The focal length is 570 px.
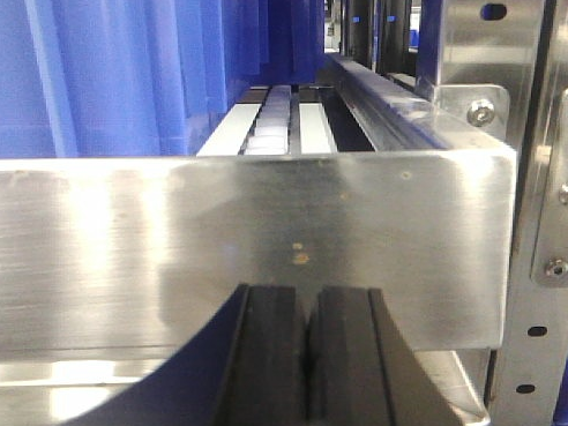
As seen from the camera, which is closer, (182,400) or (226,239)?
(182,400)

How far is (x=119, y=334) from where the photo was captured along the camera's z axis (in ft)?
0.642

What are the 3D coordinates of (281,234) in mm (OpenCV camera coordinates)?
(-1, 7, 186)

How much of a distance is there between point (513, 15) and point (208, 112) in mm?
154

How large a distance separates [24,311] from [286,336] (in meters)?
0.133

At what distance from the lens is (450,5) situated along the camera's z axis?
0.266m

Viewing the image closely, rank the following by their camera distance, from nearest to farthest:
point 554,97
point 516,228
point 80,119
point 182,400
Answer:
point 182,400 → point 80,119 → point 554,97 → point 516,228

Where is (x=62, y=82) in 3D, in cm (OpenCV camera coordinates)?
(-7.8, -4.6, 20.3)

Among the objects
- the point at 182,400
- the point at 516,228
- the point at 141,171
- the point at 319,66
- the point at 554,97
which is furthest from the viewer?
the point at 319,66

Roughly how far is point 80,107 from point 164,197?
0.197ft

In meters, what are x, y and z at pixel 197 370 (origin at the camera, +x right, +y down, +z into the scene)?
(-0.012, 0.023, 0.084)

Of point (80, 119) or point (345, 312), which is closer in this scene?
point (345, 312)

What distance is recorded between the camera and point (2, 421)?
20.3 cm

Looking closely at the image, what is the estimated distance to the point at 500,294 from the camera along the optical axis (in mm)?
202

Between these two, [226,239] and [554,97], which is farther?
[554,97]

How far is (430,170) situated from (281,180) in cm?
4.8

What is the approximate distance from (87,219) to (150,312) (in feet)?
0.122

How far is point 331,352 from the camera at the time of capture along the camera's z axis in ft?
0.285

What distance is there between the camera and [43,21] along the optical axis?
19.4cm

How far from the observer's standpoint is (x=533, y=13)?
10.61 inches

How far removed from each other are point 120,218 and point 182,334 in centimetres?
4.6

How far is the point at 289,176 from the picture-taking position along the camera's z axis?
180 mm

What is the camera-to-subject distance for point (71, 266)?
0.617 ft
